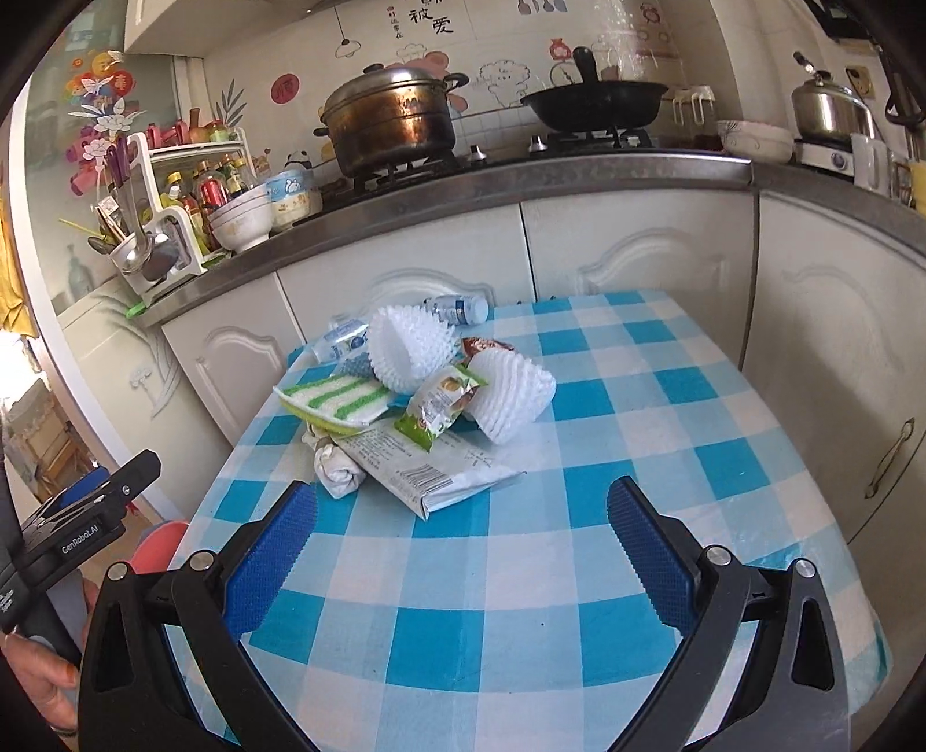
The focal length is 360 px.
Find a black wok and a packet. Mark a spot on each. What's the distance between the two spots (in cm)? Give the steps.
Black wok: pixel (590, 105), depth ≈ 47.0 cm
Packet: pixel (441, 398), depth ≈ 28.1 cm
Difference in the image plane ≈ 56.8 cm
Depth difference = 47.0 - 28.1 = 18.9 cm
Straight-line distance = √(difference in the image plane² + depth difference²) = √(56.8² + 18.9²) = 59.9 cm
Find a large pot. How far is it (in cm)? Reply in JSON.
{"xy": [390, 115], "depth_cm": 50.3}
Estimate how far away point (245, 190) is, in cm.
67.0
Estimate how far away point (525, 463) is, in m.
0.280
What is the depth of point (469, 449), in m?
0.283
